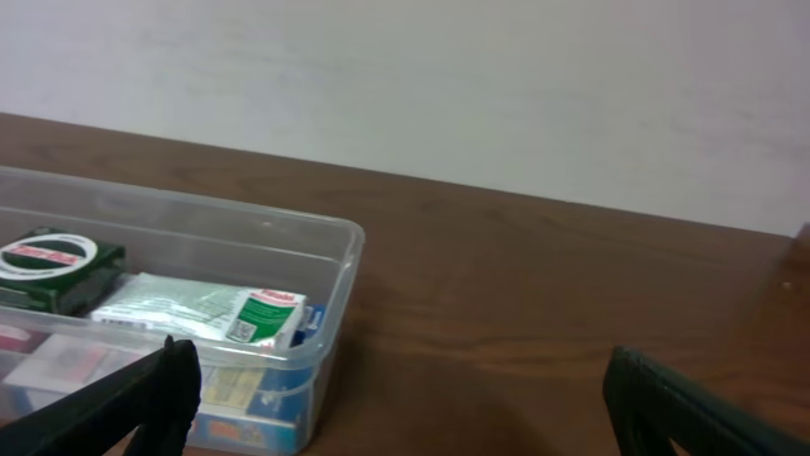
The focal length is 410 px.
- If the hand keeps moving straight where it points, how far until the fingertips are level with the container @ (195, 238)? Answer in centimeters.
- 19.5 cm
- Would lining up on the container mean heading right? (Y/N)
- N
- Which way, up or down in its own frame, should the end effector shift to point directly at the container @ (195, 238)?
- down
